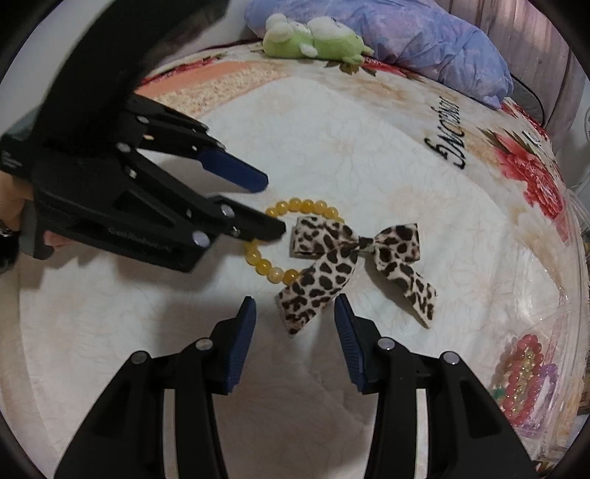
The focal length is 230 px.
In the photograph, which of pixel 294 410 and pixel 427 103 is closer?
pixel 294 410

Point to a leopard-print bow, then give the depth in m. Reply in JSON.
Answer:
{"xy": [332, 265], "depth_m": 0.130}

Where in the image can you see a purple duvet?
[405, 33]

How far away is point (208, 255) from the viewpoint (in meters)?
0.14

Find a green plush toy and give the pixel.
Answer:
(313,37)

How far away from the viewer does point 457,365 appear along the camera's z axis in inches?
2.28

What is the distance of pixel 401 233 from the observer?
0.14 m

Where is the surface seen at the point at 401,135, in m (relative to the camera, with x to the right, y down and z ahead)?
(0.114, -0.119, 0.203)

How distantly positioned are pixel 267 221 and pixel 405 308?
101 mm

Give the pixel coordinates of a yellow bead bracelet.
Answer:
(263,265)

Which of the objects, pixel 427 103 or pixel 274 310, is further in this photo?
pixel 427 103

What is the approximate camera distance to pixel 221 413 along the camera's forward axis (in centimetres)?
9.5

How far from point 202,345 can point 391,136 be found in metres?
0.24

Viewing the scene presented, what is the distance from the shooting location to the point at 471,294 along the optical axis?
127 mm

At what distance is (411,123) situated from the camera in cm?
22.2

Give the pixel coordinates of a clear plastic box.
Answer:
[568, 294]

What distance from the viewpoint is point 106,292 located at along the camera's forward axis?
121 millimetres

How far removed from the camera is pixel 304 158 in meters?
0.19

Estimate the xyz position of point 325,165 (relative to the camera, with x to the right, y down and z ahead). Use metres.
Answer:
(0.026, -0.069, 0.184)

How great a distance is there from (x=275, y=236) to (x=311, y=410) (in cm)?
10.5

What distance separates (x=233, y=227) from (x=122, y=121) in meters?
0.09

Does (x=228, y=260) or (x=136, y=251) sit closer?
(x=136, y=251)
